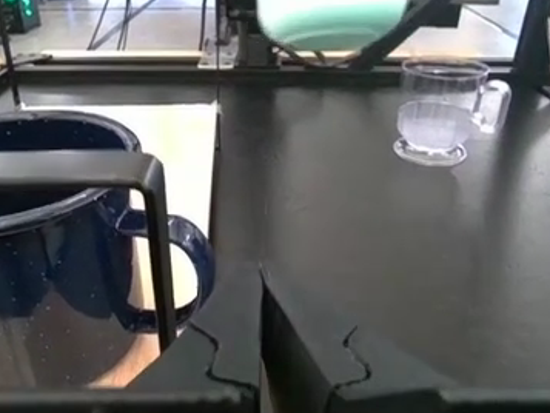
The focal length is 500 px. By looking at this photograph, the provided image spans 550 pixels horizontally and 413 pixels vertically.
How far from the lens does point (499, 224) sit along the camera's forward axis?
1.352 ft

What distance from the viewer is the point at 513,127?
581mm

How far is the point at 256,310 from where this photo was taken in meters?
0.079

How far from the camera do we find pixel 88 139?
0.219m

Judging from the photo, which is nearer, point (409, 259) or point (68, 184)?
point (68, 184)

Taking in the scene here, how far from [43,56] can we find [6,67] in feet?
0.209

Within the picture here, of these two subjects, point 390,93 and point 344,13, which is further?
point 390,93

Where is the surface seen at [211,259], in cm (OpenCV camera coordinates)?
(-2.6, 2.2, 20.2)

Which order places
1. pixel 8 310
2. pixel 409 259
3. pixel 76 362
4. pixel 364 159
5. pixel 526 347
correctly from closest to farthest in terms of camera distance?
1. pixel 8 310
2. pixel 76 362
3. pixel 526 347
4. pixel 409 259
5. pixel 364 159

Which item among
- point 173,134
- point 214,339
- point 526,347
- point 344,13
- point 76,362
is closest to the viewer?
point 214,339

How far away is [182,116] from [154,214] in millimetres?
405

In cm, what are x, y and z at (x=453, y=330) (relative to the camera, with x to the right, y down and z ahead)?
(10.5, 7.4, 31.3)

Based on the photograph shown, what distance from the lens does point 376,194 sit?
445 millimetres

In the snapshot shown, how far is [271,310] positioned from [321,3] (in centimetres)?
22.1

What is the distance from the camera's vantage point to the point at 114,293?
20.9 centimetres

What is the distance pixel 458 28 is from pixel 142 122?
744 millimetres

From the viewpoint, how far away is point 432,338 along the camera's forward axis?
12.09 inches

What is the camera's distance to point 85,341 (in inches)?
8.07

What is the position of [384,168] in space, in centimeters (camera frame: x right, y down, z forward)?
(10.1, -3.6, 48.6)

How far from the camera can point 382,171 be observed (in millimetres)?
479

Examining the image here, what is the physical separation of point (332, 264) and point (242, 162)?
169 millimetres

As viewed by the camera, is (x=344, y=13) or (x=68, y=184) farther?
(x=344, y=13)

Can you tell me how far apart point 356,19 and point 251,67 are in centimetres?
44.8
